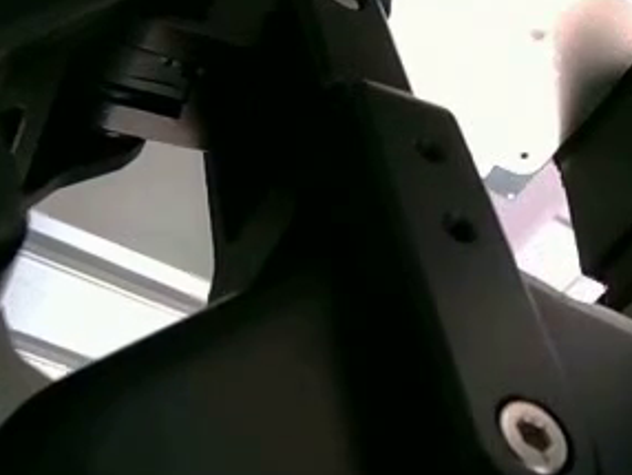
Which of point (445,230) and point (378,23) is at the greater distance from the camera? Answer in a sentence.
Point (378,23) is further away.
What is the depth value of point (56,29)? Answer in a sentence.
Its depth is about 9.0 cm.
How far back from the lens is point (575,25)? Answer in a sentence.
The depth is 14.6 cm.
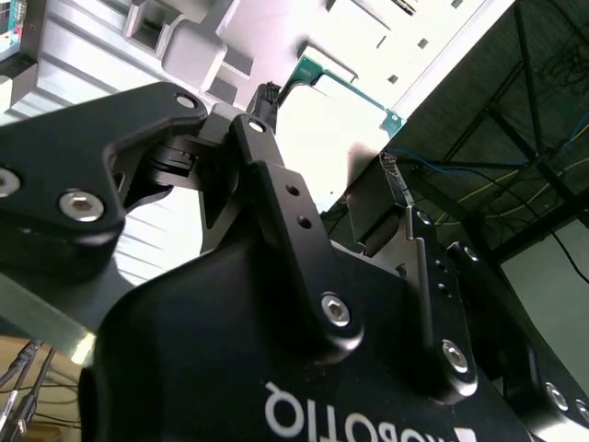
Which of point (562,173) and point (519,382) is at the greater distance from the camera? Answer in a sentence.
Point (562,173) is further away.
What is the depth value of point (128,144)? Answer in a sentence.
Its depth is about 8.2 cm.
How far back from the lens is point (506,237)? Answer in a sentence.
The depth is 163.0 cm.
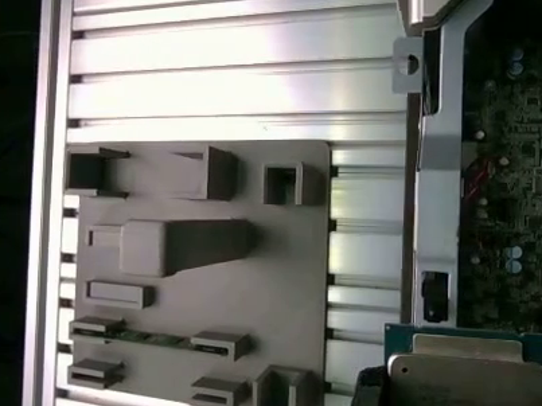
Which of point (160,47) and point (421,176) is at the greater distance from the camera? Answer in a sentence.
Point (160,47) is further away.
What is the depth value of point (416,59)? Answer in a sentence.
Its depth is about 21.6 cm.
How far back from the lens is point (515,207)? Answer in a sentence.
The depth is 31.4 cm.
